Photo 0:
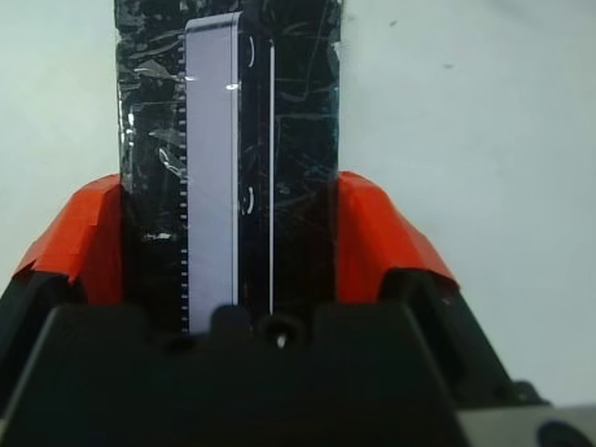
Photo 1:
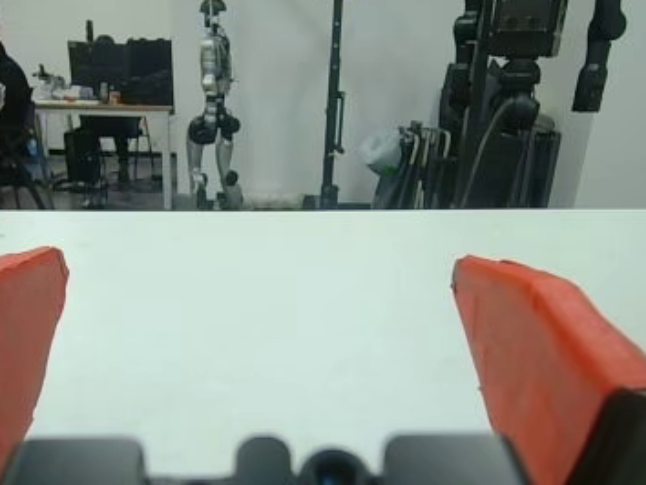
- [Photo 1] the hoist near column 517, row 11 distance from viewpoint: 88 inches
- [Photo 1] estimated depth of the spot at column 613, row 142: 121 inches
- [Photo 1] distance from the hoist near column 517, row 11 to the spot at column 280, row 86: 70 inches
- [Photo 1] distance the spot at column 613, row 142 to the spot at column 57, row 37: 155 inches
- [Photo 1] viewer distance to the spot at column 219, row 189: 142 inches
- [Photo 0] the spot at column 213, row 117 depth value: 4 inches
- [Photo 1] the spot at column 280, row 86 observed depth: 145 inches
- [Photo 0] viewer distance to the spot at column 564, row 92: 8 inches
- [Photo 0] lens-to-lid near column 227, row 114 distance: 4 inches
